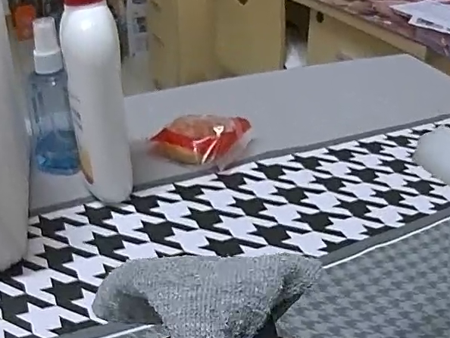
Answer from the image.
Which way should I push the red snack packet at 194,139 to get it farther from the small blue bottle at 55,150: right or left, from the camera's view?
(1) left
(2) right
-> 2
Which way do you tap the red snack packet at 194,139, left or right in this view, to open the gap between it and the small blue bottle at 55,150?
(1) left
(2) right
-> 2
